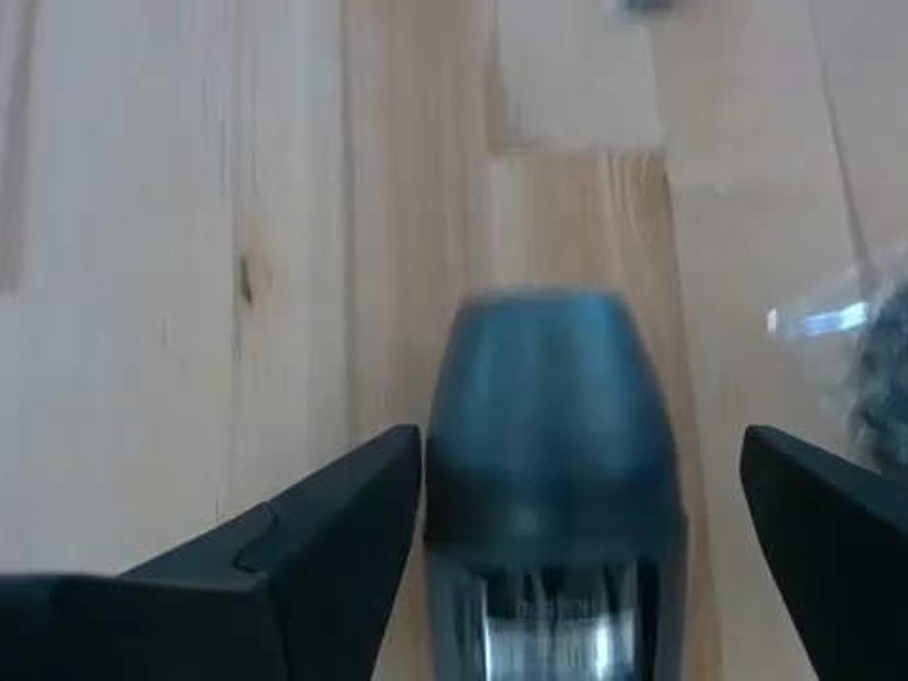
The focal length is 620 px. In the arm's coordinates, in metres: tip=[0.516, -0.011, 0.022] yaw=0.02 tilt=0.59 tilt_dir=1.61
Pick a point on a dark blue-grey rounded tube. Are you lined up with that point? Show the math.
Dark blue-grey rounded tube: pixel (553, 426)
Spot straight below the gripper: (594, 453)
Error right in the image ≈ -0.008 m
Error up in the image ≈ 0.004 m
Image right, in the arm's axes = (cos(yaw), sin(yaw)) = (cos(0.02), sin(0.02)) = (1.000, 0.020)
Image up, in the arm's axes = (-sin(yaw), cos(yaw)) = (-0.020, 1.000)
Move = error right * image right + error up * image up = -0.008 * (1.000, 0.020) + 0.004 * (-0.020, 1.000) = (-0.008, 0.004) m
New position = tip + move = (0.516, -0.011) + (-0.008, 0.004) = (0.508, -0.007) m
Distance to move = sqrt((-0.008)^2 + 0.004^2) = 0.009 m
Lined up (within 0.02 m)? 0.009 < 0.02, so yes
